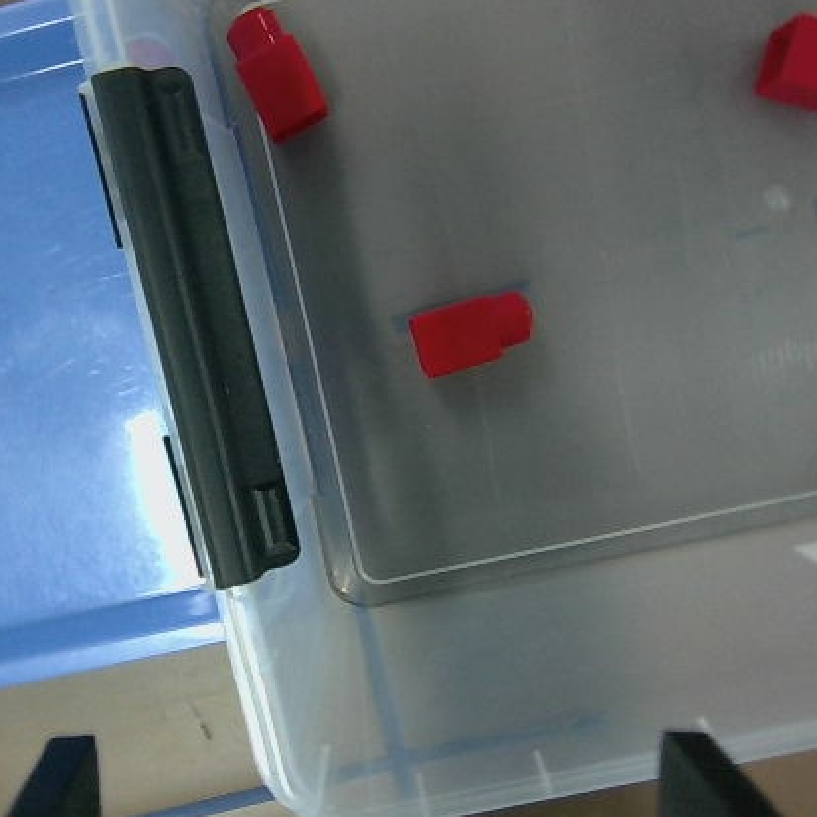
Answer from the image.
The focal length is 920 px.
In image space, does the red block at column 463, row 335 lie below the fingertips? No.
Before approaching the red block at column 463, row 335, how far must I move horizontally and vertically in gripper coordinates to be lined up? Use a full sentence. Move the gripper 0.060 m to the right and 0.065 m up.
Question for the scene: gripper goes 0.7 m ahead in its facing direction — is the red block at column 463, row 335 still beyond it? No
